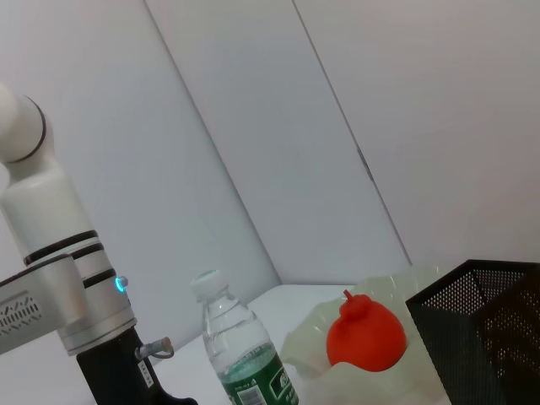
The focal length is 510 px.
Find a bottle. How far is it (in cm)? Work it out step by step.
Pixel: (245, 359)
Endpoints: (209, 358), (267, 331)
Apparent size = sqrt((267 - 209)**2 + (358 - 331)**2) = 64 px
True size ~ 5.9 cm
Depth = focal length * true size / apparent size = 510 * 5.9 / 64 = 47.0 cm
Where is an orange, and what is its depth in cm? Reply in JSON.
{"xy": [364, 331], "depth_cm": 53.1}
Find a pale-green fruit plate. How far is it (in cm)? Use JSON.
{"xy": [308, 348], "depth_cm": 57.3}
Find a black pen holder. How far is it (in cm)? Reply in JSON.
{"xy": [481, 325], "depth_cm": 33.0}
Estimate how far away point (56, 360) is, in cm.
84.6
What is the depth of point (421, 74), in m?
0.548
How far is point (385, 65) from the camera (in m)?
0.582
